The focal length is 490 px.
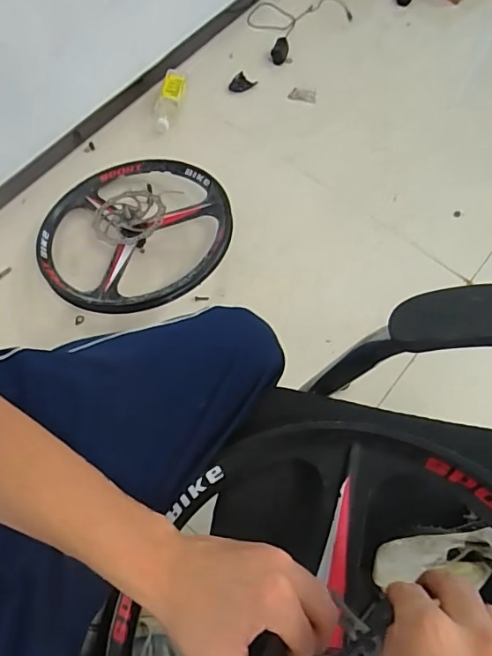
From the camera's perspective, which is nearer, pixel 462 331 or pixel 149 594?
pixel 149 594

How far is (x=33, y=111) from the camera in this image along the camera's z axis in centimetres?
106.7

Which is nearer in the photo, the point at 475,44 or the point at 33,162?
the point at 33,162

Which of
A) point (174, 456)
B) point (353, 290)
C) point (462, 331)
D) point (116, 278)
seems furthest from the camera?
point (353, 290)

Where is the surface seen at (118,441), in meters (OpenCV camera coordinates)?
(-0.120, 0.107, 0.449)

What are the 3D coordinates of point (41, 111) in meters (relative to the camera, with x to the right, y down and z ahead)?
(-0.444, -0.464, 1.094)

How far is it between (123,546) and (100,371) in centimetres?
17.9

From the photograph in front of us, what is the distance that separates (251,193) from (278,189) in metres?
0.069

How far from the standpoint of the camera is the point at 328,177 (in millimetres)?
1249

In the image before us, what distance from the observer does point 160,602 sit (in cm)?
28.4

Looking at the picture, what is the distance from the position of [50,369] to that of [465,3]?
1.707 metres

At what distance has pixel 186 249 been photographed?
3.865 ft

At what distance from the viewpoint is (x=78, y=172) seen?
119.0 cm

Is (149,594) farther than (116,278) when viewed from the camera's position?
No

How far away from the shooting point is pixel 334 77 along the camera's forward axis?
141.2 cm

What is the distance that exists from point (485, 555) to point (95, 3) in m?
1.265

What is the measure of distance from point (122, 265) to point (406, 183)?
696mm

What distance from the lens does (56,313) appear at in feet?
3.387

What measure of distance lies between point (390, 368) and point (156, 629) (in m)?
0.666

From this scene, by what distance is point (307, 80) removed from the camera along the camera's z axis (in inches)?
54.83

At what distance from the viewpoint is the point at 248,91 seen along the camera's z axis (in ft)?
4.456

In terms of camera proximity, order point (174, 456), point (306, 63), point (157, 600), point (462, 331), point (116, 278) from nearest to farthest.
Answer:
point (157, 600), point (462, 331), point (174, 456), point (116, 278), point (306, 63)

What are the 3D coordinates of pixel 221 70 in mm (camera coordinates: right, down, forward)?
(-69, -684, 1391)
